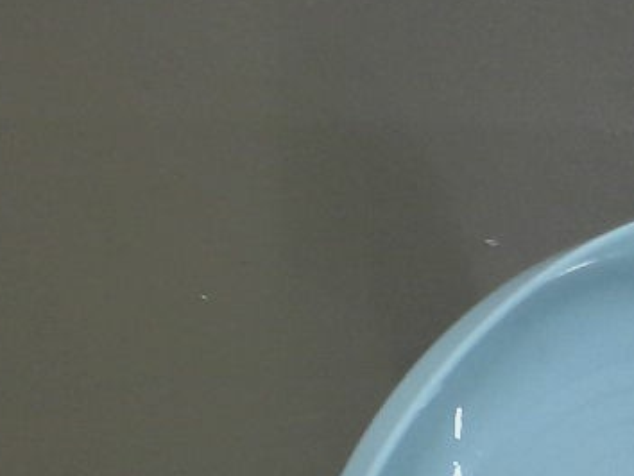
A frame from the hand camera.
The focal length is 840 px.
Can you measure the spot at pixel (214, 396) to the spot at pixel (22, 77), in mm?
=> The straight-line distance between the spot at pixel (214, 396) and the spot at pixel (22, 77) is 107 mm.
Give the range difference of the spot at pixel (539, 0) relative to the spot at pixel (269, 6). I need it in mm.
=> Taking the spot at pixel (269, 6) as the reference, the spot at pixel (539, 0) is farther away by 40 mm.
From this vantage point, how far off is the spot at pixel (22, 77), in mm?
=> The spot at pixel (22, 77) appears at a camera distance of 228 mm.
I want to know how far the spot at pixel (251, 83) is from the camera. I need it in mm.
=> Relative to the camera, the spot at pixel (251, 83) sits at a depth of 255 mm.
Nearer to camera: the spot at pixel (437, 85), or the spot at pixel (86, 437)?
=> Looking at the spot at pixel (437, 85) and the spot at pixel (86, 437), what sits nearer the lens is the spot at pixel (86, 437).
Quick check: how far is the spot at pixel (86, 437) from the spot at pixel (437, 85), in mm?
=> From the spot at pixel (86, 437) to the spot at pixel (437, 85) it is 156 mm.
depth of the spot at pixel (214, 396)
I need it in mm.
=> From where the picture was taken, the spot at pixel (214, 396) is about 250 mm away.
